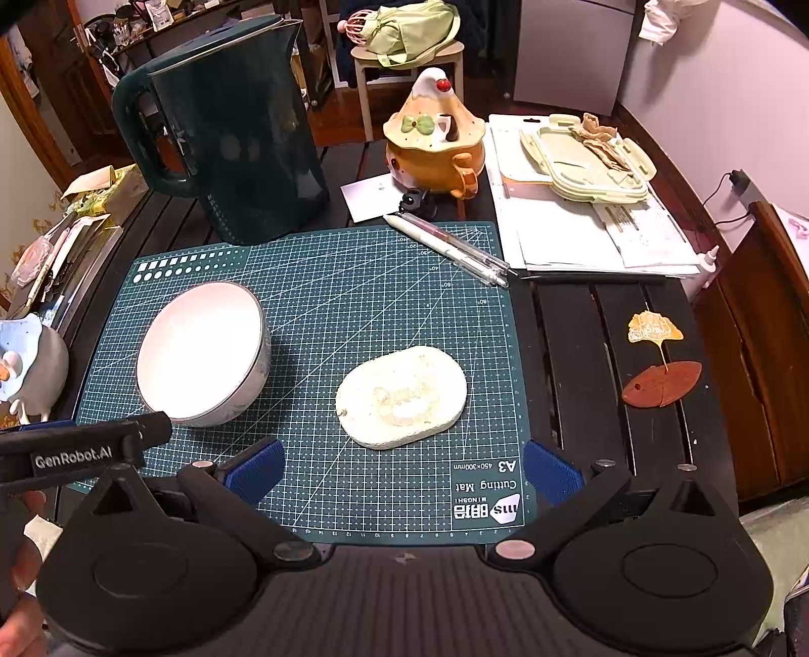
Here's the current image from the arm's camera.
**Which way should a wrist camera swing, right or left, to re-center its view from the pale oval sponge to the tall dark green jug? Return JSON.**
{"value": "left"}

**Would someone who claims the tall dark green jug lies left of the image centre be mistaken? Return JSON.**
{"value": "no"}

